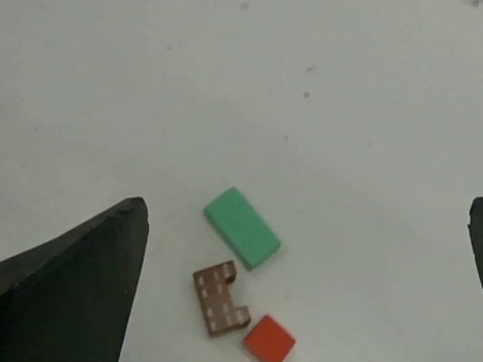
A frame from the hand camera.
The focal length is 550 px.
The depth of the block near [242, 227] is 400 millimeters.
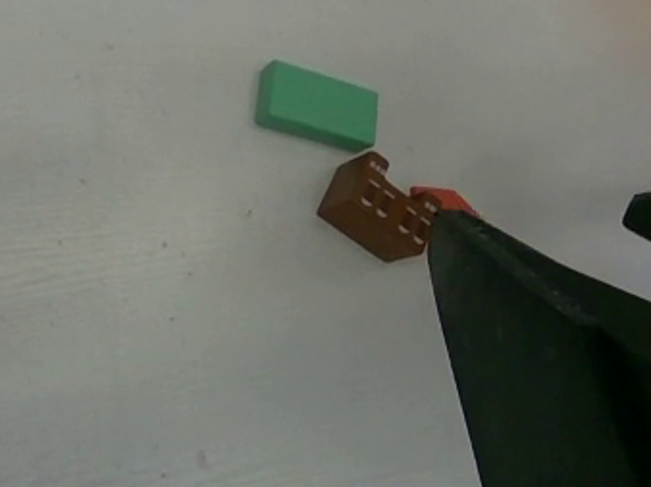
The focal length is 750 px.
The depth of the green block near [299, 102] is 359 millimeters.
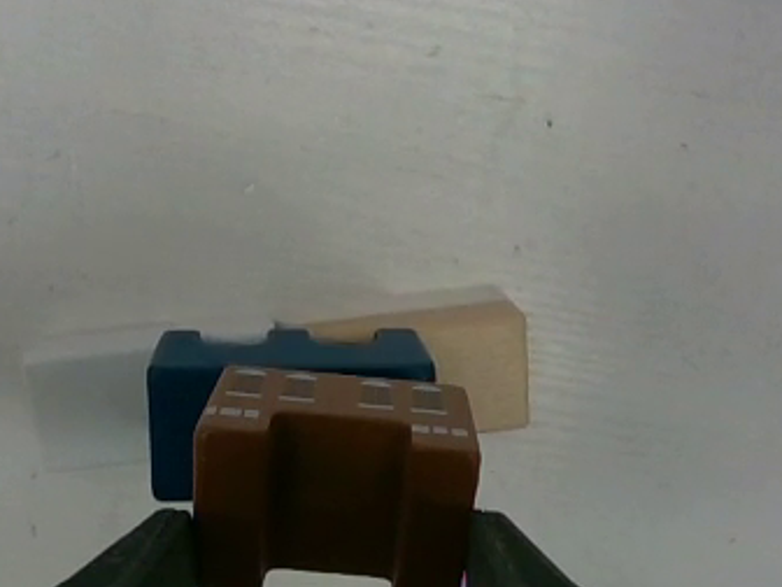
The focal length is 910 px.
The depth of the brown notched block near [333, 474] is 150 millimeters.
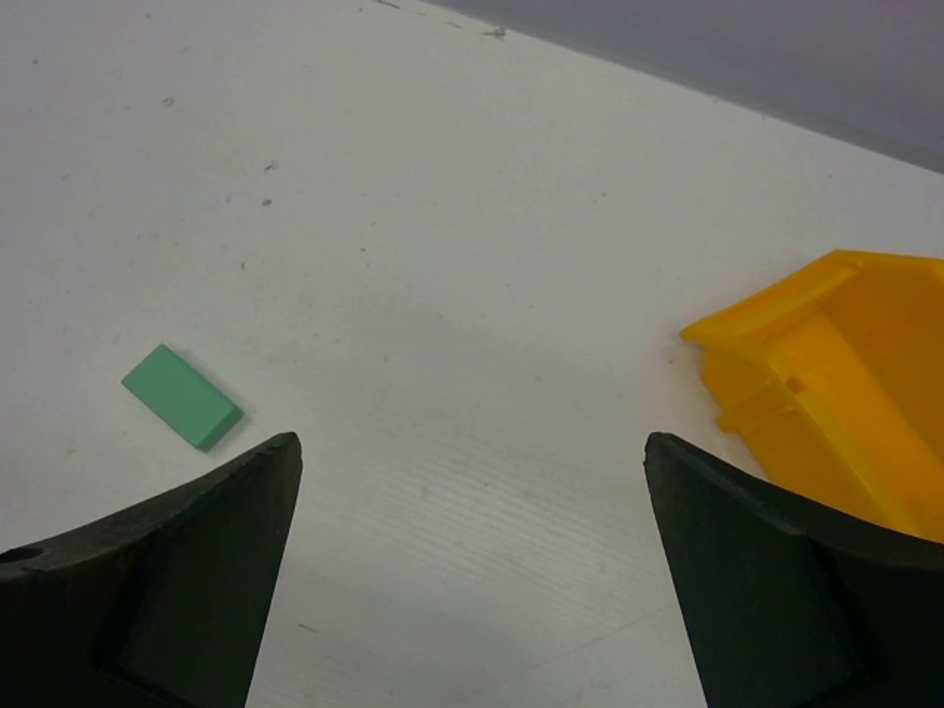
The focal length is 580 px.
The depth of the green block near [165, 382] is 306 millimeters.
